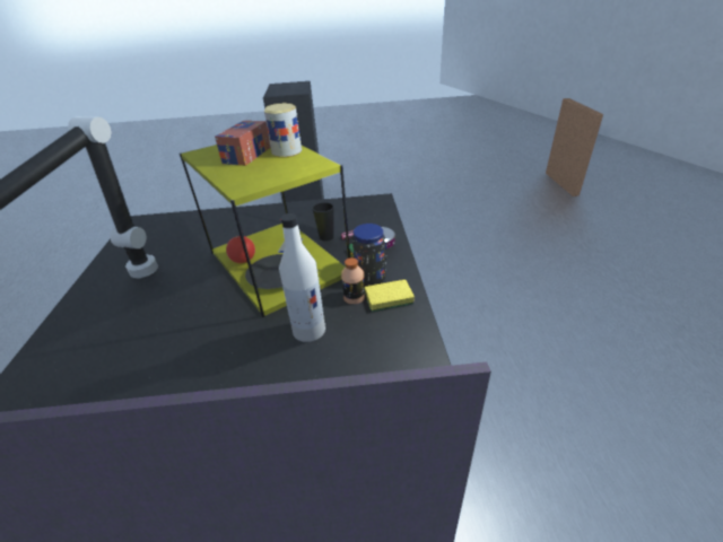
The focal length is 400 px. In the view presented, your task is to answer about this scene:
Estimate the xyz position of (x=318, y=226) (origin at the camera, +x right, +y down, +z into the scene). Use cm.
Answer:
(-13.4, -13.8, 122.5)

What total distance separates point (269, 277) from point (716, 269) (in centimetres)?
230.4

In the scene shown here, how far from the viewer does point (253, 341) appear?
3.006 ft

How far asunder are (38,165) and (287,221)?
0.60 meters

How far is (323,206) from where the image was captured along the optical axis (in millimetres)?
1238

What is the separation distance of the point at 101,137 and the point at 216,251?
0.41 metres

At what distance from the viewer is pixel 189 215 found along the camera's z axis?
144.6cm

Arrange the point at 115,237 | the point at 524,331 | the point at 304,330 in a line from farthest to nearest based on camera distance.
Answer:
1. the point at 524,331
2. the point at 115,237
3. the point at 304,330

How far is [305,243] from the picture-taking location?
1220mm

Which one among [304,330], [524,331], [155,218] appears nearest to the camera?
[304,330]

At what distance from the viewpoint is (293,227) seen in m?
0.76

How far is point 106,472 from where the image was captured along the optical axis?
27.35 inches

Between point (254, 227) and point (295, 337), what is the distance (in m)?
0.56

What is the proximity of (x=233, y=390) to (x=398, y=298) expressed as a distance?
18.54 inches

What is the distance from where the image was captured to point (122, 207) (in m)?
1.04

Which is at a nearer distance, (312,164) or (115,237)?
(312,164)

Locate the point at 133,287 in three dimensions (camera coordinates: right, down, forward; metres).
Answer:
(-0.635, 0.046, 1.109)

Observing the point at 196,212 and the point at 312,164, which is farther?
the point at 196,212

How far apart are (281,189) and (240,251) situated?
323 mm

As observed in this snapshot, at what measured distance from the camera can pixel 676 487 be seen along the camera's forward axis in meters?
1.22

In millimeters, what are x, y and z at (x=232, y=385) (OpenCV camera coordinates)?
(-266, 236, 818)

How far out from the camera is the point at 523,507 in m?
1.20

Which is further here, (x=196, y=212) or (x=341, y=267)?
(x=196, y=212)
